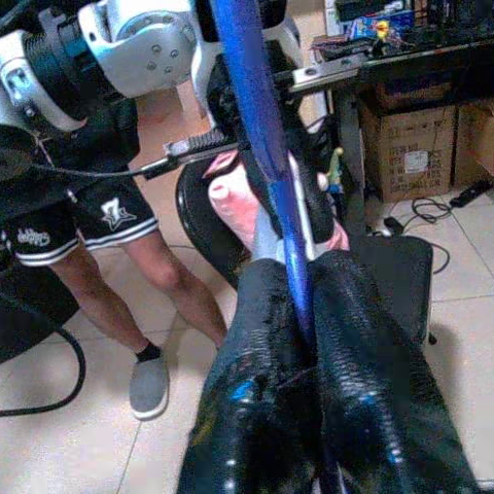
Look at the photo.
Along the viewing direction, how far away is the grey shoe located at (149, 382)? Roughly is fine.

About 1160 mm.

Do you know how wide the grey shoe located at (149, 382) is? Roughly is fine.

About 104 mm.

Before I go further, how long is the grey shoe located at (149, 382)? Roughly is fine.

About 169 mm.

